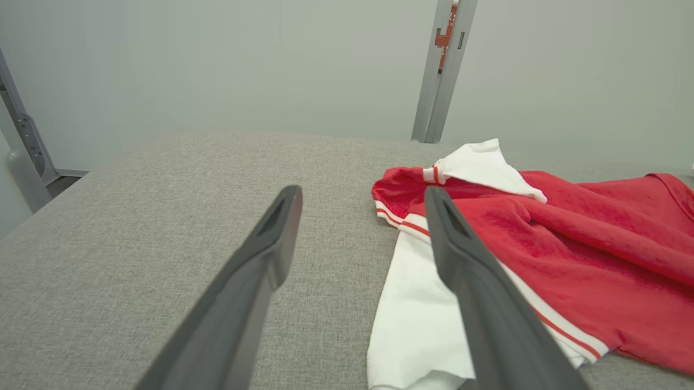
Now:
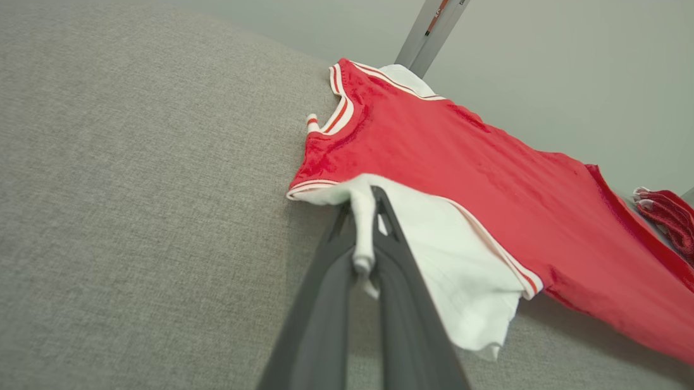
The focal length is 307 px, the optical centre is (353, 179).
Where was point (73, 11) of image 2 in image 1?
[167, 162]
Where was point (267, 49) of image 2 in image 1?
[310, 145]
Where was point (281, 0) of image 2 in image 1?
[306, 95]
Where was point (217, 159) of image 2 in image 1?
[301, 248]
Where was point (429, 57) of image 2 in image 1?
[446, 100]
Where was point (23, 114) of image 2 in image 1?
[161, 250]
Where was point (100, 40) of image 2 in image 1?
[193, 179]
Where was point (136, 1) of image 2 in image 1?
[206, 139]
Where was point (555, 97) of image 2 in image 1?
[580, 97]
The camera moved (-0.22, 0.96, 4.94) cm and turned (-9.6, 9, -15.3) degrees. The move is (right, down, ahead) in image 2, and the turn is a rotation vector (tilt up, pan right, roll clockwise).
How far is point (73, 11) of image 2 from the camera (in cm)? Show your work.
Match in image 1: (167, 162)
Lens distortion: too large to triangulate
Estimated depth ≈ 25.9 cm
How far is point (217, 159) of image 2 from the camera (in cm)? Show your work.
Match in image 1: (301, 248)
Lens distortion: small
Corrected for the turn = (301, 248) rotated by (9.6, -9, 15.3) degrees = (241, 175)
Shift in x = 241 - 217 = 24 px
Pixels from centre = 241 - 353 = -112 px
Depth = (focal length × move right - pixels from centre × move ahead) / shift = (307 × (-0.22) - (-112) × 4.94) / 24 = (-67.54 - (-553.28)) / 24 = 485.74 / 24 = 20.2 cm
